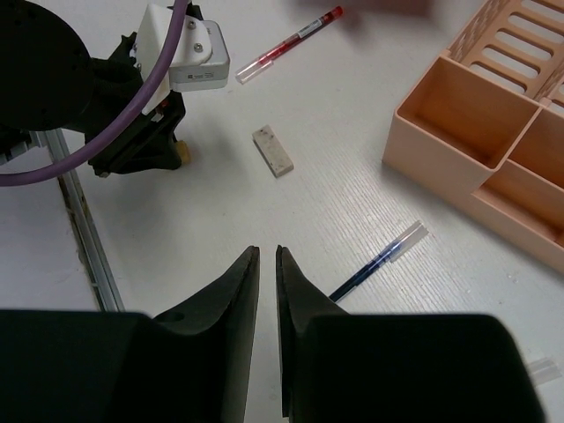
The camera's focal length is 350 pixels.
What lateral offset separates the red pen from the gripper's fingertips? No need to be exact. left 0.02 meters
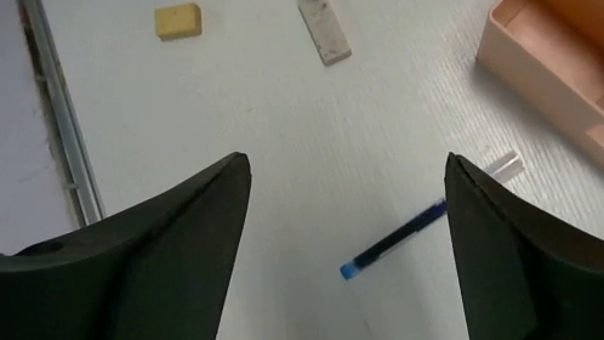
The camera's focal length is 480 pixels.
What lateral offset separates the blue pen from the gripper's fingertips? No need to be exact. right 0.10 meters
